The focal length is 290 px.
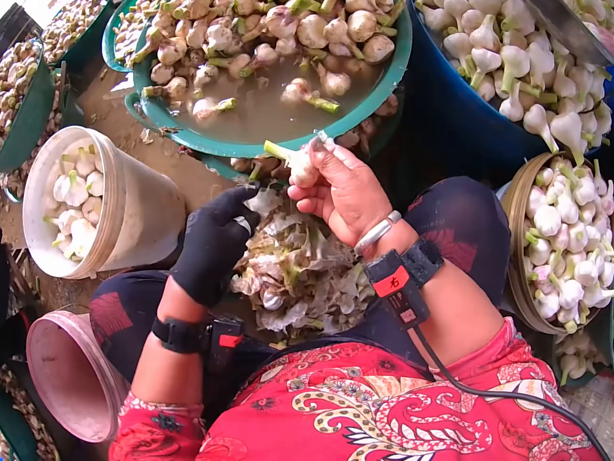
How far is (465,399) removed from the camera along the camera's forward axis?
0.187m

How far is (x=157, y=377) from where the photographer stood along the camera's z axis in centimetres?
24.9

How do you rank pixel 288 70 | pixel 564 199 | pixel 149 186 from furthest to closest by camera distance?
pixel 149 186 → pixel 288 70 → pixel 564 199

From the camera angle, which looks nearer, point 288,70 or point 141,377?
point 141,377

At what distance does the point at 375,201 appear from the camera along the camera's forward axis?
270 millimetres

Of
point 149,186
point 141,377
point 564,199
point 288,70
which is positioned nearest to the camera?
point 141,377

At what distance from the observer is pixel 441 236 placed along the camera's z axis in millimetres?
288

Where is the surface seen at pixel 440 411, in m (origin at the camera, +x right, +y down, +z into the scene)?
(0.103, 0.140, 0.172)

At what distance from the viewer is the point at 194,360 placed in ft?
0.917

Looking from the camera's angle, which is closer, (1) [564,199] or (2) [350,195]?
(2) [350,195]

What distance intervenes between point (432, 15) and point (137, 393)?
73.4 cm

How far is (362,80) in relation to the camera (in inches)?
16.79

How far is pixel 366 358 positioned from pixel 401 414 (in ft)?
0.413

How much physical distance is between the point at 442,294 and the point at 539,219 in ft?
0.765

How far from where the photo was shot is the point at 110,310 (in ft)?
1.007

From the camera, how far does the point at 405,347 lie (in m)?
0.330

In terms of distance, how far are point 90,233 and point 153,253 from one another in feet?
0.547

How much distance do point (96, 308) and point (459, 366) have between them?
0.438 metres

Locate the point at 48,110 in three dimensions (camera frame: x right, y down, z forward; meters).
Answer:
(-0.862, -0.380, 0.606)

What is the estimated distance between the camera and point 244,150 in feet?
1.375

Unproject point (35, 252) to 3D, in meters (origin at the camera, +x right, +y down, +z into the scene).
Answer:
(-0.594, 0.065, 0.423)

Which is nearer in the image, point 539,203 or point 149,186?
point 539,203

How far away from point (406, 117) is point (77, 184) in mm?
767
